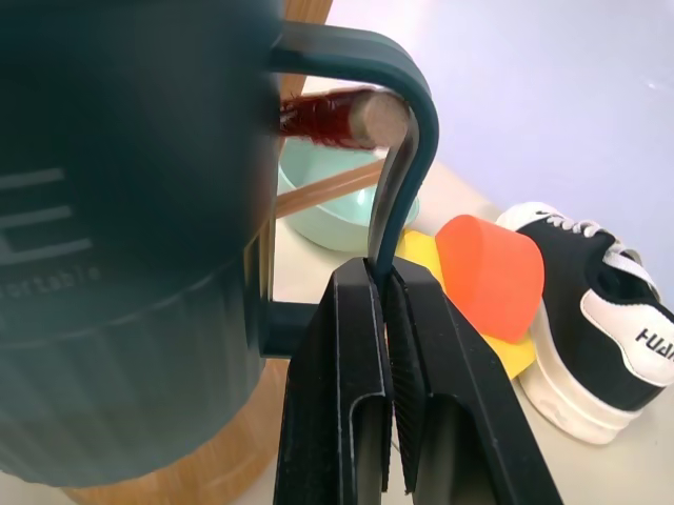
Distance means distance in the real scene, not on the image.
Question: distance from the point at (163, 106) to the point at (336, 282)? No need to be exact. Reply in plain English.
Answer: The actual distance between the point at (163, 106) and the point at (336, 282) is close to 44 mm.

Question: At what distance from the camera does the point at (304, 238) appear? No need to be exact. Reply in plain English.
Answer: The depth of the point at (304, 238) is 355 mm.

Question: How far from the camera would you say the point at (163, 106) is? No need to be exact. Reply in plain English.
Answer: The point at (163, 106) is at a depth of 49 mm.

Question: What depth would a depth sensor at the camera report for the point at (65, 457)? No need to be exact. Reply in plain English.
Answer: The picture puts the point at (65, 457) at a depth of 81 mm.

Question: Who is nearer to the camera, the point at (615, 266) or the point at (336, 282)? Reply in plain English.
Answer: Of the point at (336, 282) and the point at (615, 266), the one nearer the lens is the point at (336, 282).

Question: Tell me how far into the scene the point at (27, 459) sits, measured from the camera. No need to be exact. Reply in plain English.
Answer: From where the picture was taken, the point at (27, 459) is about 81 mm away.

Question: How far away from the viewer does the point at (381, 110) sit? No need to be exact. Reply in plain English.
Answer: Seen from the camera, the point at (381, 110) lies at a depth of 63 mm.

